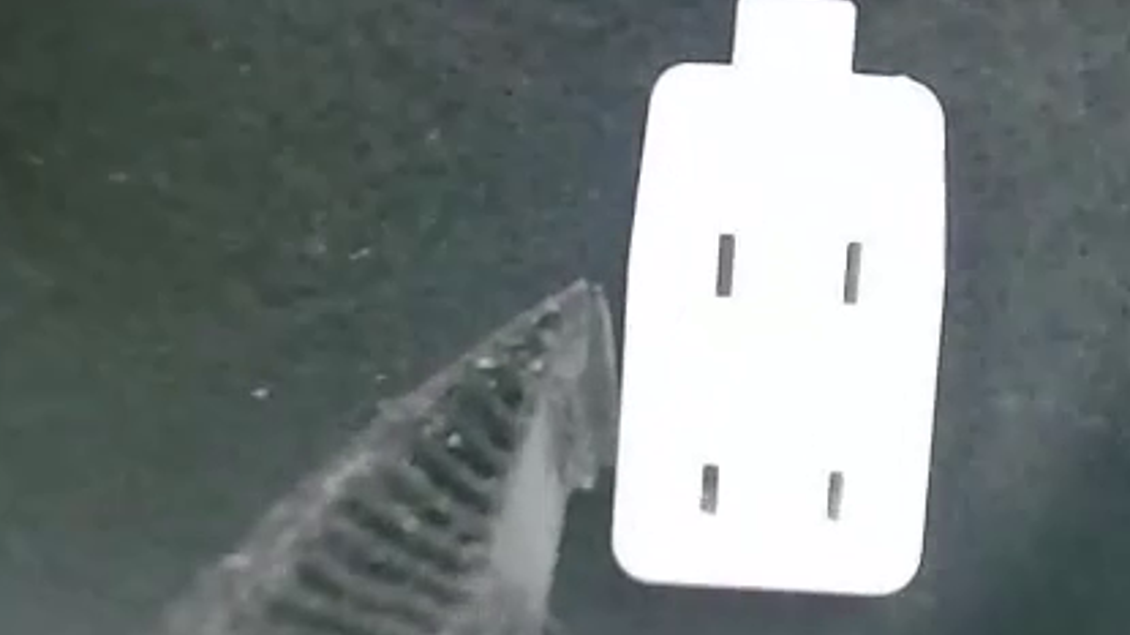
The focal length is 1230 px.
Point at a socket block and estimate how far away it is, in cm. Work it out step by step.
Location: (780, 320)
Endpoints: (626, 283), (942, 303)
Size in the image = sqrt((942 - 626)**2 + (303 - 283)**2) = 317 px
Real size ~ 3.2 cm
Depth = focal length * real size / size in the image = 1230 * 3.2 / 317 = 12.4 cm
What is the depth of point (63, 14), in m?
0.131
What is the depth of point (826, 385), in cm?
12.4
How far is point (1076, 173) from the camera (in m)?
0.130
